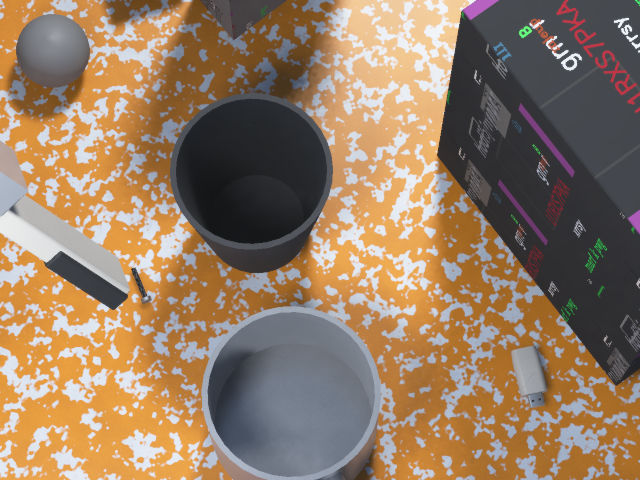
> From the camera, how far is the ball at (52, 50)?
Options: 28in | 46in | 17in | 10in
46in
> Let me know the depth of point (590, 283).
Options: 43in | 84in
43in
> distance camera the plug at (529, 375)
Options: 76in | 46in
46in
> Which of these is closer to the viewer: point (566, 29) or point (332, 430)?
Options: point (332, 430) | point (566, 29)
point (566, 29)
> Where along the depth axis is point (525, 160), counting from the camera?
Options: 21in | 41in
41in
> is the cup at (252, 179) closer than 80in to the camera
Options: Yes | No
Yes
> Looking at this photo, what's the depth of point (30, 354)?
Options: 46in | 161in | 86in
46in
